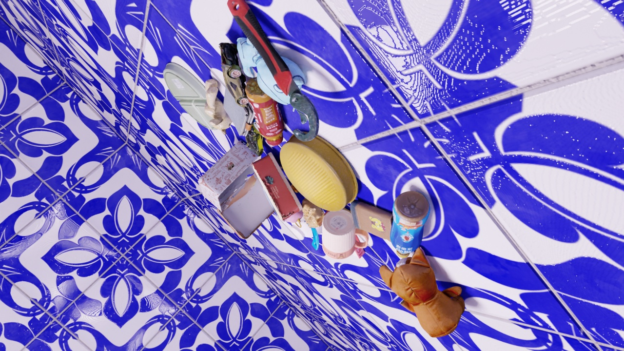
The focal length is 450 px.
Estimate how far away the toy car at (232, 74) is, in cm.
89.9
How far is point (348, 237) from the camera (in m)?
1.046
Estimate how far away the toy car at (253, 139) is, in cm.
113.4
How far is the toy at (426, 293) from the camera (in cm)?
99.8
